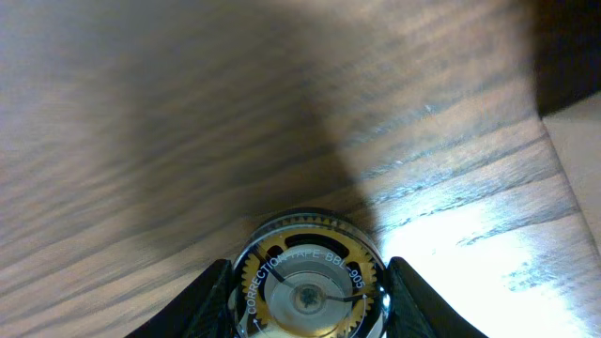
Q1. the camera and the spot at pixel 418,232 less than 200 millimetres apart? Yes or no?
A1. yes

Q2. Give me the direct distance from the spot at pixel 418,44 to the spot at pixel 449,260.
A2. Straight-line distance, the spot at pixel 418,44 to the spot at pixel 449,260: 72 millimetres.

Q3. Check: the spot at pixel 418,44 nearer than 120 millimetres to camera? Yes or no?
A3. yes

